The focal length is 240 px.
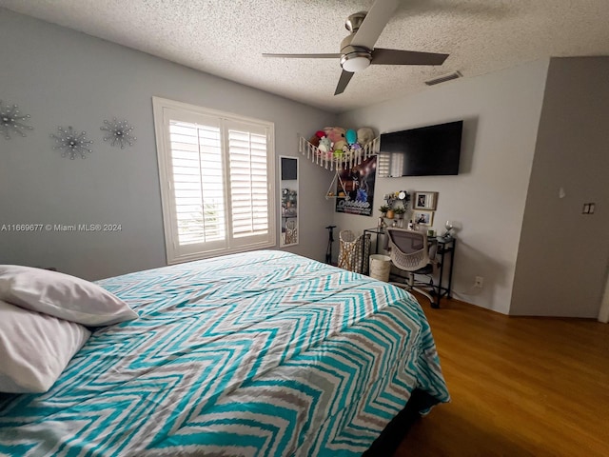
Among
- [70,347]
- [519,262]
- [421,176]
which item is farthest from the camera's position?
[421,176]

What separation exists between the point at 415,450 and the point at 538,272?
7.43ft

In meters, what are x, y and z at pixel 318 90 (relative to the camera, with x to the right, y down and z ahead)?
(0.17, -1.67, 2.96)

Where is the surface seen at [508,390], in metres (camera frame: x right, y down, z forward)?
(1.32, 1.05, 1.58)

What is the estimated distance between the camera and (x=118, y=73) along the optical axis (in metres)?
2.08

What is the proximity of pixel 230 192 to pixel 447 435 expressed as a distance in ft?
8.95

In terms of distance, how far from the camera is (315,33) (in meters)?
1.87

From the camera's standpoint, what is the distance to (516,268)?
2.45 m

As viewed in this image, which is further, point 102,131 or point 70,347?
point 102,131

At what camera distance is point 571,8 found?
1555 millimetres

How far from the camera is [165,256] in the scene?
2525 mm

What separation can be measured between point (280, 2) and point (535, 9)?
1636 mm

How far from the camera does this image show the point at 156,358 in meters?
0.83

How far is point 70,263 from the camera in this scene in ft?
6.70

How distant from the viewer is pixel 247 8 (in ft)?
5.30

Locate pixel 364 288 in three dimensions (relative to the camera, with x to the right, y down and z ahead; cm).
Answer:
(35, 34, 141)

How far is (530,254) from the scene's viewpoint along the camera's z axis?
2426 millimetres

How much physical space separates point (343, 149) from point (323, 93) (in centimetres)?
78

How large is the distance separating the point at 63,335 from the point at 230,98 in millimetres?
2649

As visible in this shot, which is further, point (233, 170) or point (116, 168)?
point (233, 170)

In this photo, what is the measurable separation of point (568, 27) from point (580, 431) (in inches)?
102

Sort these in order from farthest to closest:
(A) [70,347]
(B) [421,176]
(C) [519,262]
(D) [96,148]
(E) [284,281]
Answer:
(B) [421,176] → (C) [519,262] → (D) [96,148] → (E) [284,281] → (A) [70,347]

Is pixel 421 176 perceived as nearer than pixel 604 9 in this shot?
No
